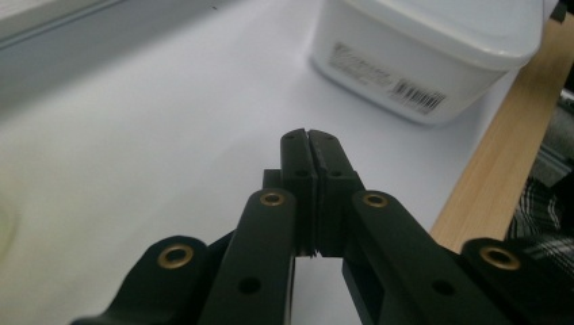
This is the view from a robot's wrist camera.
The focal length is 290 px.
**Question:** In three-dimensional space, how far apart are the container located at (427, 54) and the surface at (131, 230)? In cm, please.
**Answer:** 16.1 cm

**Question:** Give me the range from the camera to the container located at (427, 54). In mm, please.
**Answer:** 144 mm

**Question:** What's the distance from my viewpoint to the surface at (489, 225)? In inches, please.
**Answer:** 6.9 in

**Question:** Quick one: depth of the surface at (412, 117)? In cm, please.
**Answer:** 18.4 cm

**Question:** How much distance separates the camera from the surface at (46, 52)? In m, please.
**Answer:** 0.166 m

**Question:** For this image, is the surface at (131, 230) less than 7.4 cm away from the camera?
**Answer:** nope

